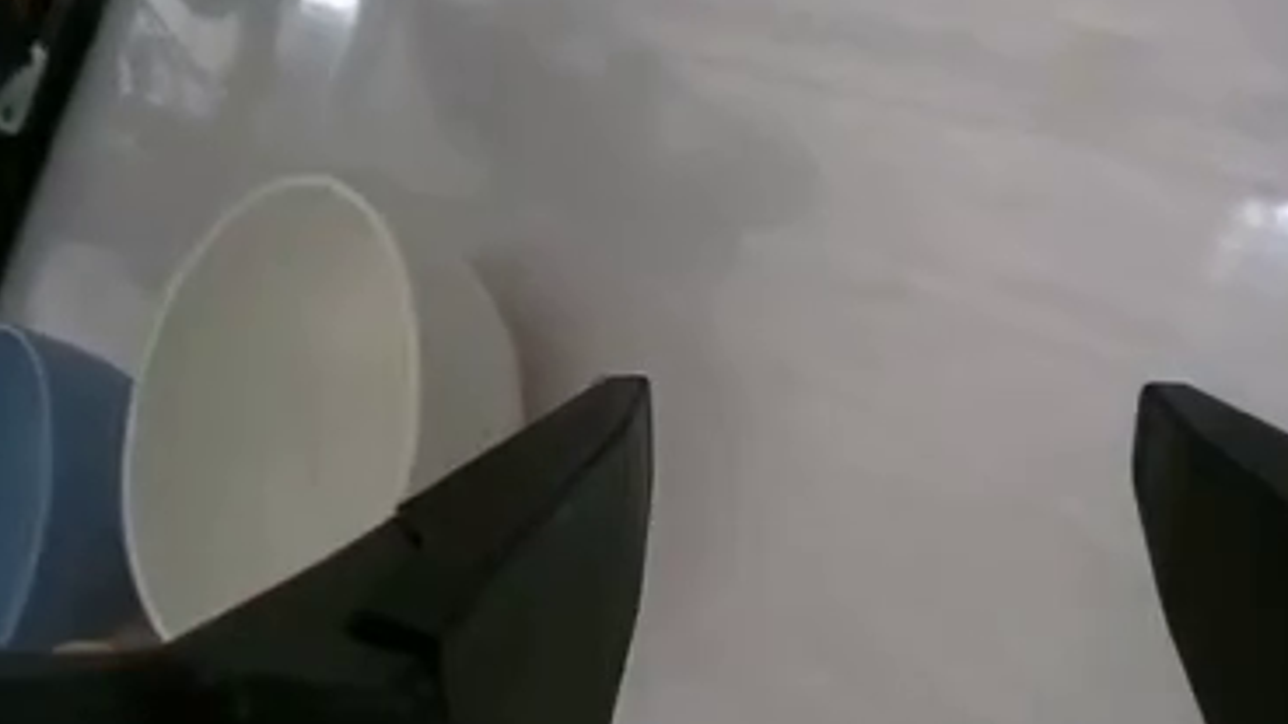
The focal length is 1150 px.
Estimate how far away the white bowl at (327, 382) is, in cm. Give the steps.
True span ≈ 13.7 cm
Edge pixels: (123, 486), (463, 259)
Span in the image = √((463 − 123)² + (486 − 259)²) = 409 px
Distance from the camera = focal length × true span ÷ span in the image = 1150 × 13.7 ÷ 409 = 38.5 cm
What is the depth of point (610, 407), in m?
0.098
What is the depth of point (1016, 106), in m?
0.324
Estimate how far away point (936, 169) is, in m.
0.335
